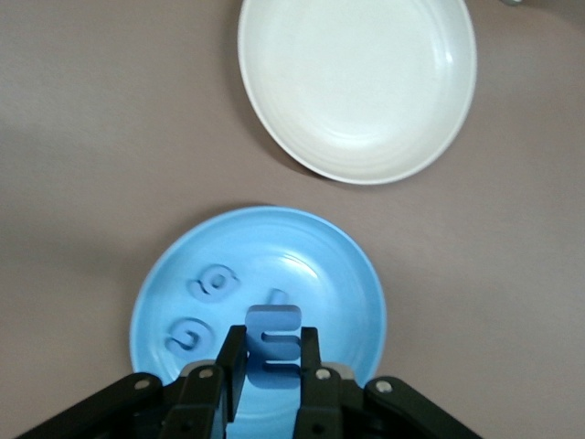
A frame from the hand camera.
* **point (184, 209)/point (503, 258) closer to camera:** point (184, 209)
* **point (55, 278)/point (473, 227) closer to camera:** point (55, 278)
* **point (171, 152) distance from lens:** 26.9 centimetres
* **point (266, 172) z-depth:** 28.8 centimetres
* **point (143, 255) observed depth:** 27.1 centimetres
* **straight-line distance point (473, 227) to point (266, 172):** 20.6 centimetres
